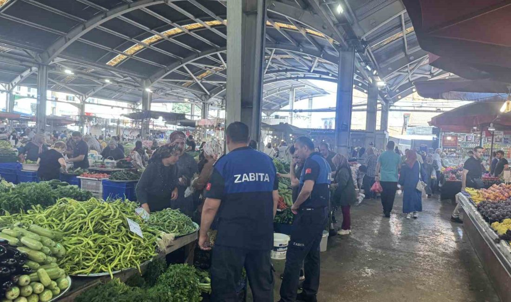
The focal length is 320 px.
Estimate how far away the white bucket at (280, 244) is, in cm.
445.7
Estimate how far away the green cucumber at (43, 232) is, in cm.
233.6
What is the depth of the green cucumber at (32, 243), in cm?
209.0
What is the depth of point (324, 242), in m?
5.391
